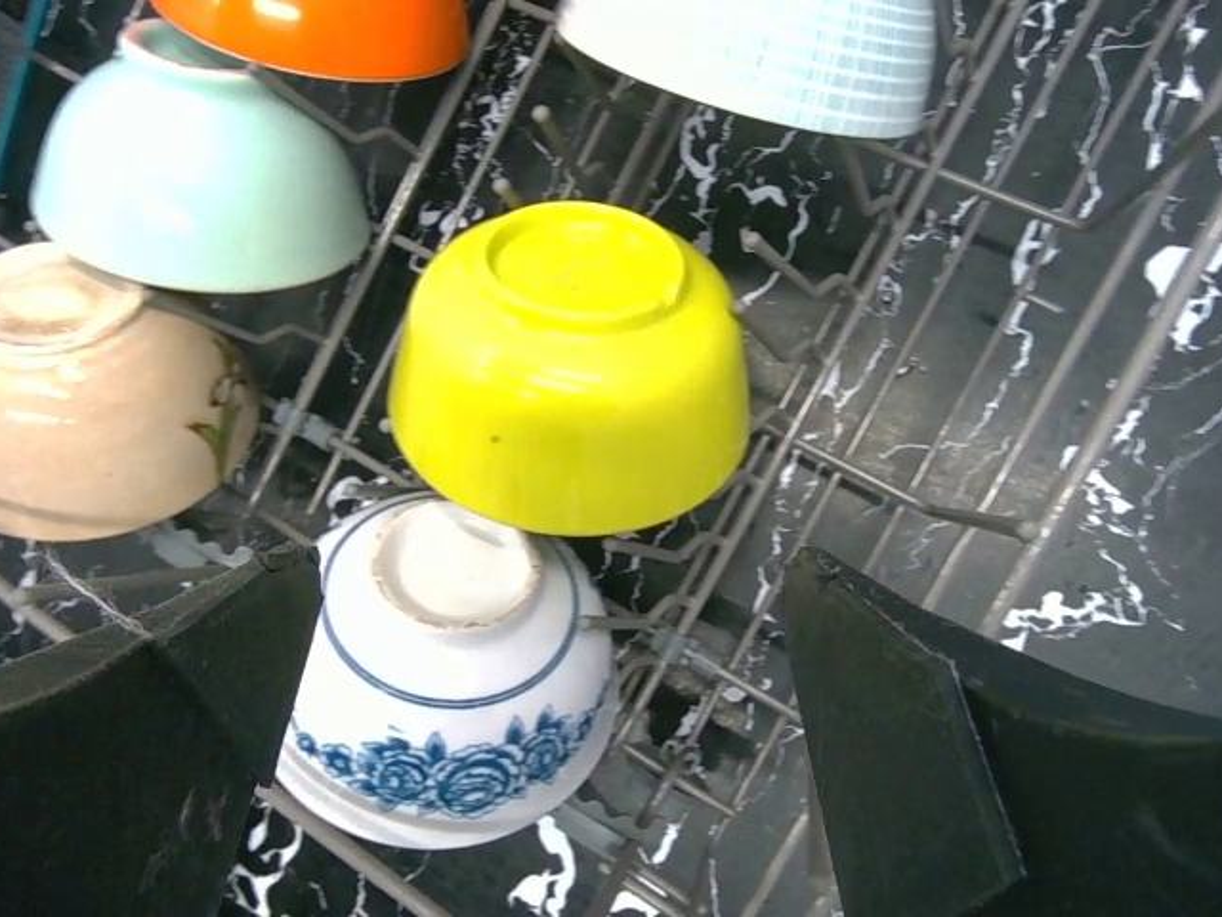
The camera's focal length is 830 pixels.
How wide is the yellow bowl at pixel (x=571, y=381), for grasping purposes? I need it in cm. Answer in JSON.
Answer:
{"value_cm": 9.9}
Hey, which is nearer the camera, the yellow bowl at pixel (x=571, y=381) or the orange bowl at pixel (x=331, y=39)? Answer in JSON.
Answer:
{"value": "yellow bowl"}
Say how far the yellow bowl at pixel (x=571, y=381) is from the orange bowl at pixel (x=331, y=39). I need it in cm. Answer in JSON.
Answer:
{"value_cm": 16.3}
